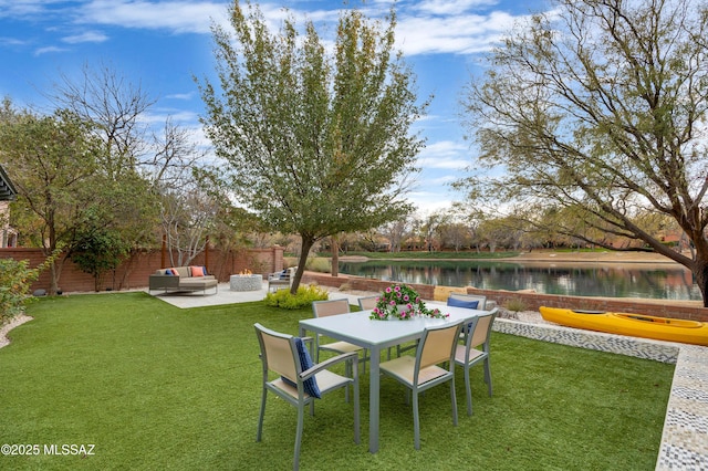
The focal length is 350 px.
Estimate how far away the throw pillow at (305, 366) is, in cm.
221.7
